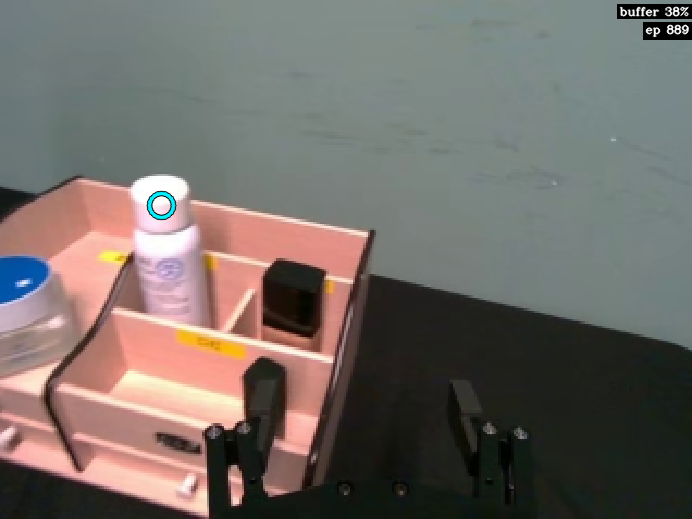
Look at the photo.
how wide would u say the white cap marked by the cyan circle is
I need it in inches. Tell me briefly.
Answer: The breadth of the white cap marked by the cyan circle is about 1.3 inches.
